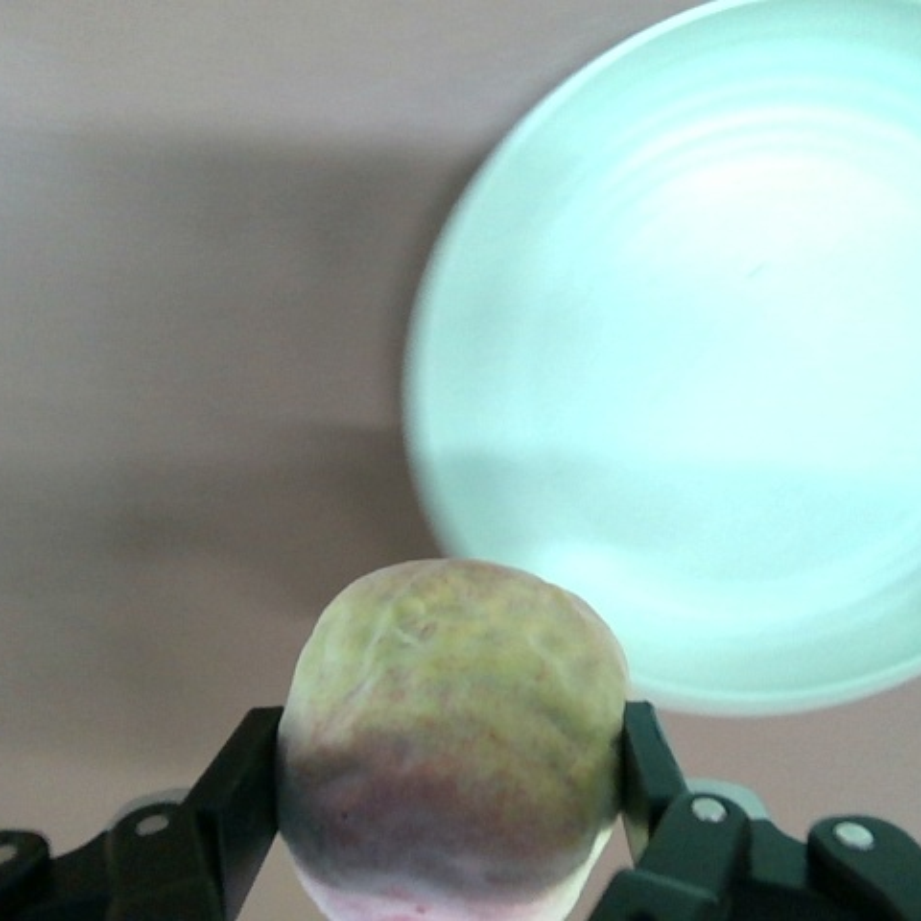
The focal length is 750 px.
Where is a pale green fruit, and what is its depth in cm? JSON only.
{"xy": [449, 730], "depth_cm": 12.3}
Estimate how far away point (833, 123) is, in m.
0.215
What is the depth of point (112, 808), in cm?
32.6
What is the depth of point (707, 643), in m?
0.276
